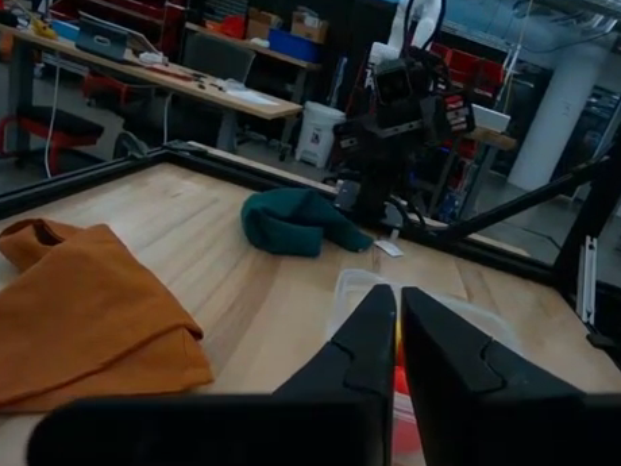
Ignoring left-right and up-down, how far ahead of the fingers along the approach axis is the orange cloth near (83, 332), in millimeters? 168 mm.
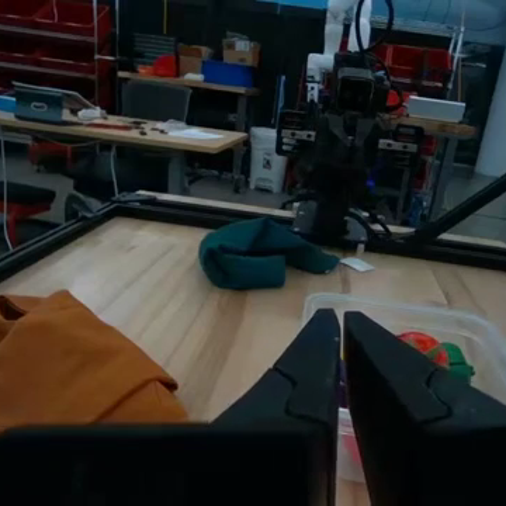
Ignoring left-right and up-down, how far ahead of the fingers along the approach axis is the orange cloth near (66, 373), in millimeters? 188 mm.
